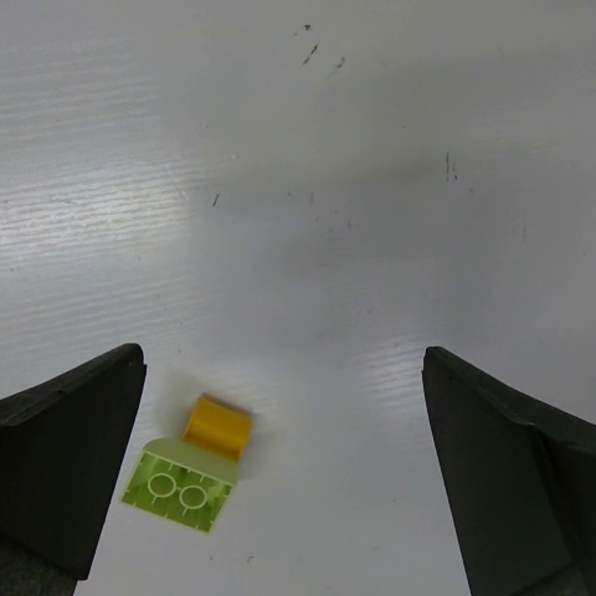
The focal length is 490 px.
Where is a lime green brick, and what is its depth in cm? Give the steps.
Location: (183, 483)
Edge pixels: (138, 465), (225, 501)
Apparent size = √((225 - 138)² + (501 - 465)²) = 94 px
Real size ≈ 4.5 cm
Depth = focal length · real size / apparent size = 490 · 4.5 / 94 = 23.5 cm
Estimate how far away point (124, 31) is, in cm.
21.5
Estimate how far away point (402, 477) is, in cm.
28.5
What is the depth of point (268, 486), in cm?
27.9
